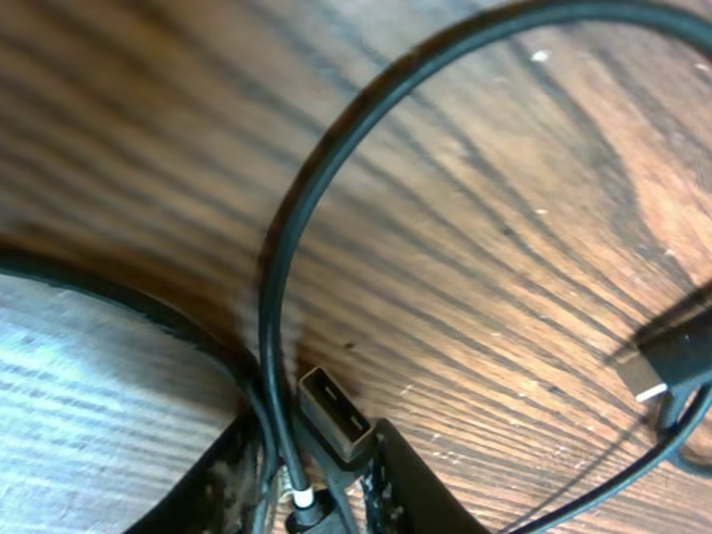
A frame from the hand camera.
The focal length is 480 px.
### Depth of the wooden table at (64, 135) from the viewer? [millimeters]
Roughly 55 mm

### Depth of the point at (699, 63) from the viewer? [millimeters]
Roughly 76 mm

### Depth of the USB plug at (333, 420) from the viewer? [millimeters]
Roughly 81 mm

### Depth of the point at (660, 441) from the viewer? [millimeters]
Roughly 138 mm

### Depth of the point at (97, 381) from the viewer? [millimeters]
Roughly 75 mm

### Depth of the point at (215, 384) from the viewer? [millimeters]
Roughly 82 mm

